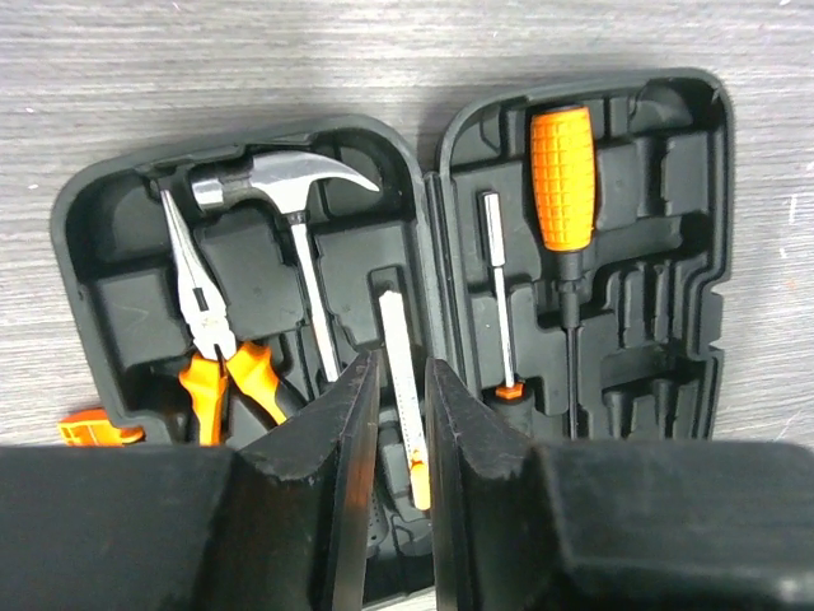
Q1. the spot where the hammer at (277, 178) is: what camera-relative move (left/right, up/down, forward/back) gets the case at (411, 236) there? In mm, please.
A1. left by 54, up by 21, back by 13

Q2. Will moving the gripper forward by 58mm overshoot the big orange-handled screwdriver at (564, 168) at the fingertips? Answer yes or no.
A2. no

Q3. Will a move to the left bring the gripper farther from the big orange-handled screwdriver at (564, 168)? Answer yes or no.
A3. yes

Q4. Measured directly from the gripper's fingertips, is the pliers at (219, 362) at most 300mm away? Answer yes or no.
A4. yes

Q5. The pliers at (219, 362) remains still. In the picture, must the big orange-handled screwdriver at (564, 168) travel down or up to get to it?
A5. down

